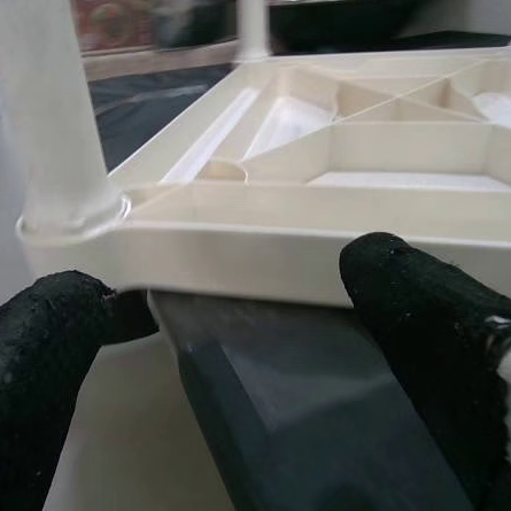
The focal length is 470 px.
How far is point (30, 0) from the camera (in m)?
0.173
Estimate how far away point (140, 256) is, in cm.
21.6
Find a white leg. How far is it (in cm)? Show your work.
Location: (256, 37)
Opposite edges: (238, 10), (266, 10)
Size in the image = 266 - 238 = 28 px
Physical size ≈ 3.7 cm
Depth = focal length · physical size / size in the image = 470 · 3.7 / 28 = 62.1 cm
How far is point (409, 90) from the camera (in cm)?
43.9
